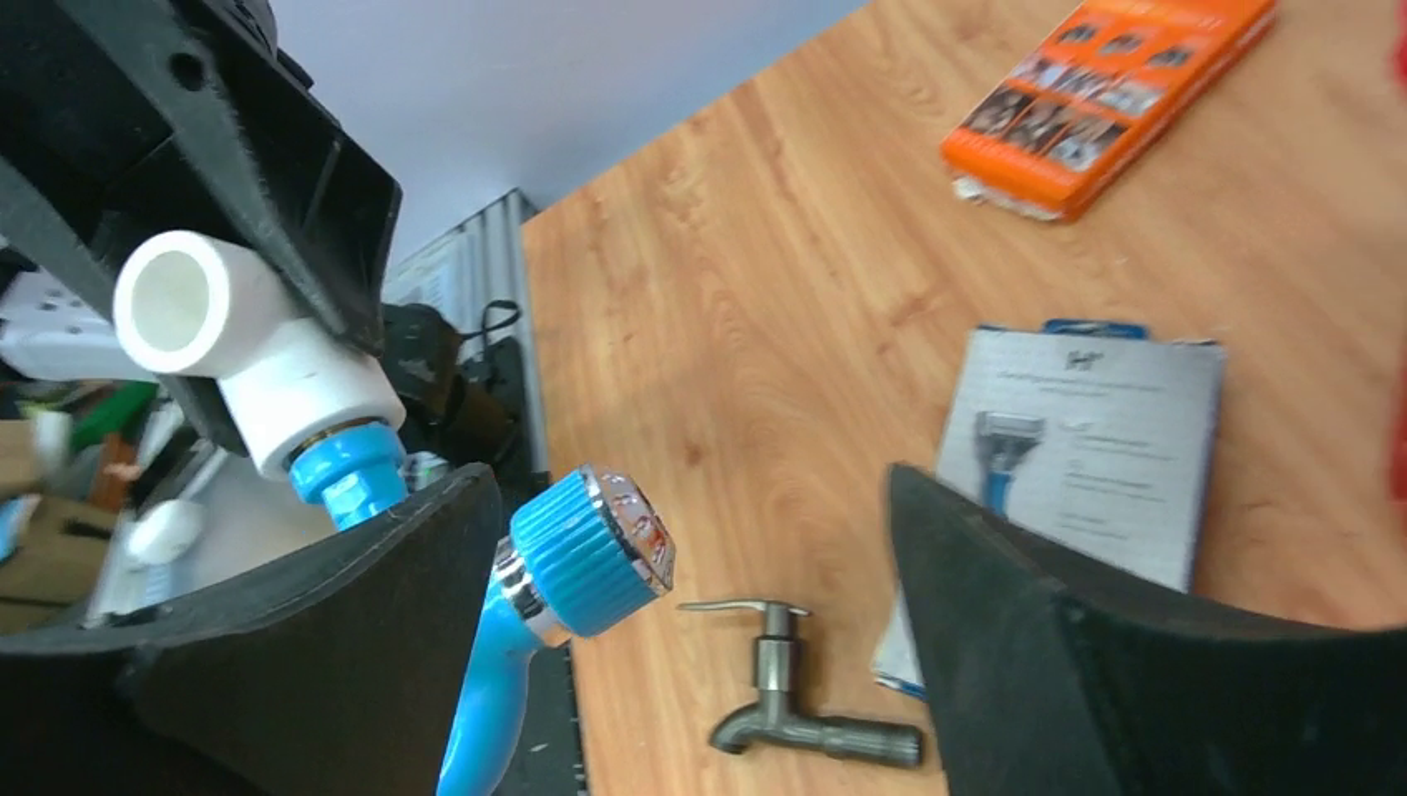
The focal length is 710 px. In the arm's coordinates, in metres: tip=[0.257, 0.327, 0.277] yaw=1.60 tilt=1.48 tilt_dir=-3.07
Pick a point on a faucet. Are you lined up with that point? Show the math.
Faucet: at (764, 722)
Going straight down, the gripper lands at: (918, 702)
Gap right in the picture ≈ -0.075 m
Gap up in the picture ≈ -0.006 m
Picture right, in the arm's axes = (cos(yaw), sin(yaw)) = (cos(1.60), sin(1.60)) = (-0.029, 1.000)
Picture up, in the arm's axes = (-sin(yaw), cos(yaw)) = (-1.000, -0.029)
Move = gap right × picture right + gap up × picture up = -0.075 × (-0.029, 1.000) + (-0.006) × (-1.000, -0.029) = (0.008, -0.075) m
Target = tip + move = (0.257, 0.327) + (0.008, -0.075) = (0.265, 0.252) m
Length of the move = √(0.008² + (-0.075)²) = 0.075 m
Lined up (within 0.02 m)? 0.075 ≥ 0.02, so no
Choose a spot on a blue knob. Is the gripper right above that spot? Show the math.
Blue knob: at (588, 534)
Going straight down, the gripper lands at: (918, 702)
Gap right in the picture ≈ -0.025 m
Gap up in the picture ≈ -0.004 m
Picture right, in the arm's axes = (cos(yaw), sin(yaw)) = (cos(1.60), sin(1.60)) = (-0.029, 1.000)
Picture up, in the arm's axes = (-sin(yaw), cos(yaw)) = (-1.000, -0.029)
Move = gap right × picture right + gap up × picture up = -0.025 × (-0.029, 1.000) + (-0.004) × (-1.000, -0.029) = (0.005, -0.025) m
Target = tip + move = (0.257, 0.327) + (0.005, -0.025) = (0.262, 0.302) m
Length of the move = √(0.005² + (-0.025)²) = 0.025 m
Lined up (within 0.02 m)? 0.025 ≥ 0.02, so no
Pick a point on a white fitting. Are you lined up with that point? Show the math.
White fitting: at (208, 319)
Going straight down, the gripper lands at: (918, 702)
Gap right in the picture ≈ -0.095 m
Gap up in the picture ≈ 0.038 m
Picture right, in the arm's axes = (cos(yaw), sin(yaw)) = (cos(1.60), sin(1.60)) = (-0.029, 1.000)
Picture up, in the arm's axes = (-sin(yaw), cos(yaw)) = (-1.000, -0.029)
Move = gap right × picture right + gap up × picture up = -0.095 × (-0.029, 1.000) + 0.038 × (-1.000, -0.029) = (-0.035, -0.096) m
Target = tip + move = (0.257, 0.327) + (-0.035, -0.096) = (0.222, 0.231) m
Length of the move = √((-0.035)² + (-0.096)²) = 0.102 m
Lined up (within 0.02 m)? 0.102 ≥ 0.02, so no
